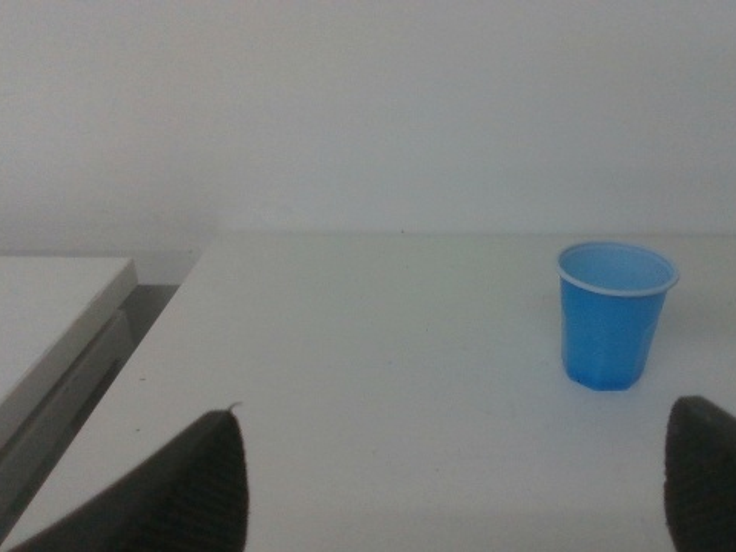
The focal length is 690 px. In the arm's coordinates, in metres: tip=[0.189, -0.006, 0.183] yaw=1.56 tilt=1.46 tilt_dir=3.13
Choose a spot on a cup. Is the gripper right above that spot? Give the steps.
Cup: pixel (615, 313)
Spot straight below the gripper: below the picture
Gap right in the picture ≈ 0.102 m
Gap up in the picture ≈ 0.246 m
Picture right, in the arm's axes = (cos(yaw), sin(yaw)) = (cos(1.56), sin(1.56)) = (0.011, 1.000)
Picture up, in the arm's axes = (-sin(yaw), cos(yaw)) = (-1.000, 0.011)
Move = gap right * picture right + gap up * picture up = 0.102 * (0.011, 1.000) + 0.246 * (-1.000, 0.011) = (-0.245, 0.105) m
Goal = tip + move = (0.189, -0.006) + (-0.245, 0.105) = (-0.056, 0.099) m
Length of the move = sqrt((-0.245)^2 + 0.105^2) = 0.267 m
Lined up (within 0.02 m)? 0.267 >= 0.02, so no
